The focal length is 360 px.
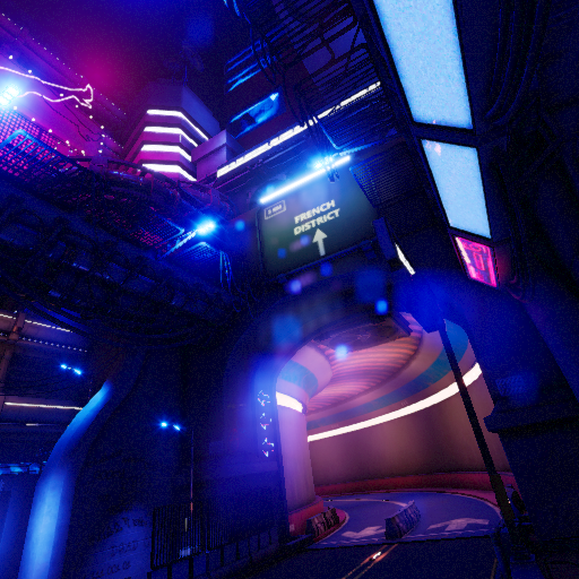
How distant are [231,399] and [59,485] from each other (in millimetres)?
8426

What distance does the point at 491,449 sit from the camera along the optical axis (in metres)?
28.8

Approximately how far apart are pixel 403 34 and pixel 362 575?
53.1ft

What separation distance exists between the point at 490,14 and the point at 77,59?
49007mm

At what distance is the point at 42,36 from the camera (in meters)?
37.2

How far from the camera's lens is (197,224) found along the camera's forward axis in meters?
21.4

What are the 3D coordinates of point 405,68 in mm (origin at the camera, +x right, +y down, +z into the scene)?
(2159, -4111, 6331)

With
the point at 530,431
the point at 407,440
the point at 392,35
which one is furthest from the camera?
the point at 407,440

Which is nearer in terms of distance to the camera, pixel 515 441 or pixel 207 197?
pixel 515 441

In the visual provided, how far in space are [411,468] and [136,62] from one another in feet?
214

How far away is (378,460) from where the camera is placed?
50.4m

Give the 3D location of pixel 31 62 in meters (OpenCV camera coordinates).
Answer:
(-21.47, -18.93, 29.36)

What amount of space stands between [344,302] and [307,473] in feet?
49.7

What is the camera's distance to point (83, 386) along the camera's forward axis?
24.6m

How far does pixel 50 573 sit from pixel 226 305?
41.9ft

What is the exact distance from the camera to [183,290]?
63.0ft

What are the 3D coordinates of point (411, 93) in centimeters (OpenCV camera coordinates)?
(244, -393, 686)

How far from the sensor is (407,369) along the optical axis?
124 feet

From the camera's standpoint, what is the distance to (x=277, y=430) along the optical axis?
23654 millimetres

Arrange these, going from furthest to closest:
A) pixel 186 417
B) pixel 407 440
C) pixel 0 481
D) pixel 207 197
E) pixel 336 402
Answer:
pixel 336 402 > pixel 407 440 > pixel 207 197 > pixel 186 417 > pixel 0 481

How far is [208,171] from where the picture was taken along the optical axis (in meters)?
31.8

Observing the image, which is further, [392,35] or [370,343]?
[370,343]
